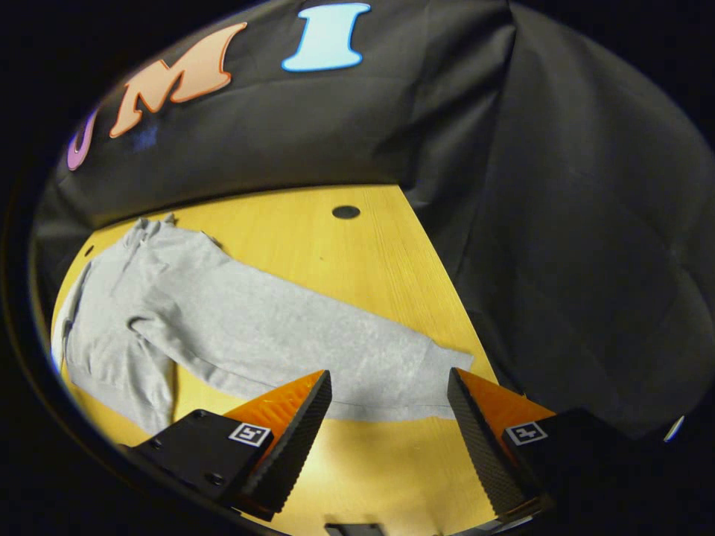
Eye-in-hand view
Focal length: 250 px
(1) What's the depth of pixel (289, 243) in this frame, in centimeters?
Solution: 38.8 cm.
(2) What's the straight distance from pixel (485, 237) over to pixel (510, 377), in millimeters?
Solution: 516 mm.
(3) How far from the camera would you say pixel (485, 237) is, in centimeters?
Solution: 67.1 cm.
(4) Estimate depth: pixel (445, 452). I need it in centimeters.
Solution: 15.1 cm.
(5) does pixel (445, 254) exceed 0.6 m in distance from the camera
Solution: Yes.
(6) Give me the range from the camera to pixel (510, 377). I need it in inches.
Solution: 21.4 in.
